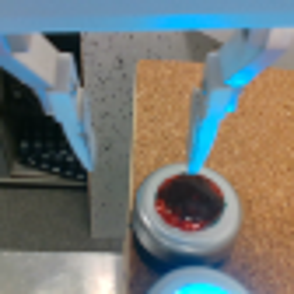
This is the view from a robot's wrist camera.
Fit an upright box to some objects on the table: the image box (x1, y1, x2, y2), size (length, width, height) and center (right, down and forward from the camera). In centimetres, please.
- silver jar: [133, 164, 242, 262], [6.4, 5.8, 4.0], [2.4, 4.8, 23.4] cm

